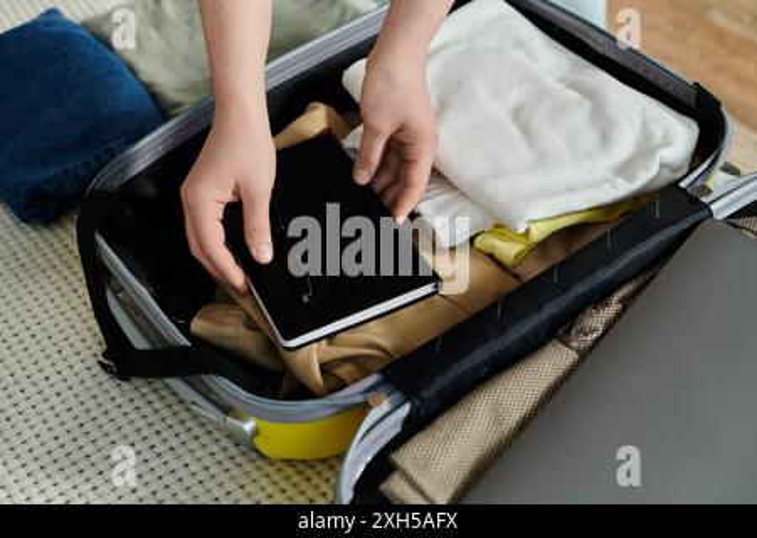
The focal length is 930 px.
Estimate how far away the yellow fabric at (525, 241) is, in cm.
88.5
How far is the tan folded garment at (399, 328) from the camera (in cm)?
84.3
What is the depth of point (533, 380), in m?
0.759
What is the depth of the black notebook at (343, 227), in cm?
84.8
